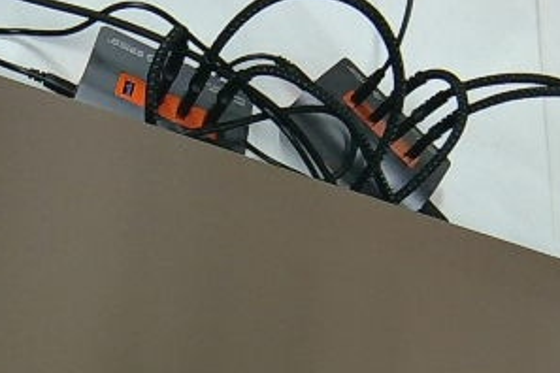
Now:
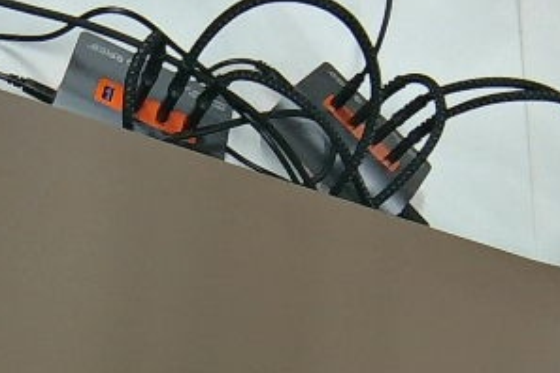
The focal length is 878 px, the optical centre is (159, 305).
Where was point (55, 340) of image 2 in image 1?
[78, 334]
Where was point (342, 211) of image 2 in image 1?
[361, 207]
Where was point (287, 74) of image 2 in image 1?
[307, 69]
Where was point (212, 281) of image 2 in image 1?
[234, 277]
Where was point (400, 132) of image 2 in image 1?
[420, 128]
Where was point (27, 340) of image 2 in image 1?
[50, 334]
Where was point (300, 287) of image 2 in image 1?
[322, 283]
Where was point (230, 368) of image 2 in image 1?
[253, 364]
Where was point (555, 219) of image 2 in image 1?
out of view
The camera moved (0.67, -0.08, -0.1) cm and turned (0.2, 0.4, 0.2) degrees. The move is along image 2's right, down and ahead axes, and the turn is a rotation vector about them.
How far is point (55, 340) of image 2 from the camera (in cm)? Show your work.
Same point in image 1: (78, 334)
Lens distortion: small
Corrected for the turn = (78, 334) rotated by (-0.2, -0.4, -0.2) degrees = (72, 337)
Parallax in x = 72 - 55 = 17 px
Pixels from centre = 72 - 159 = -87 px
Depth = (focal length * move right - pixels from centre * move ahead) / parallax = (878 * 0.67 - (-87) * (-0.1)) / 17 = (588.26 - 8.7) / 17 = 579.56 / 17 = 34.1 cm
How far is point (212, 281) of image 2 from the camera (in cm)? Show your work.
Same point in image 1: (234, 277)
Lens distortion: small
Corrected for the turn = (234, 277) rotated by (-0.2, -0.4, -0.2) degrees = (228, 280)
Parallax in x = 228 - 212 = 16 px
Pixels from centre = 228 - 159 = 69 px
Depth = (focal length * move right - pixels from centre * move ahead) / parallax = (878 * 0.67 - 69 * (-0.1)) / 16 = (588.26 - (-6.9)) / 16 = 595.16 / 16 = 37.2 cm
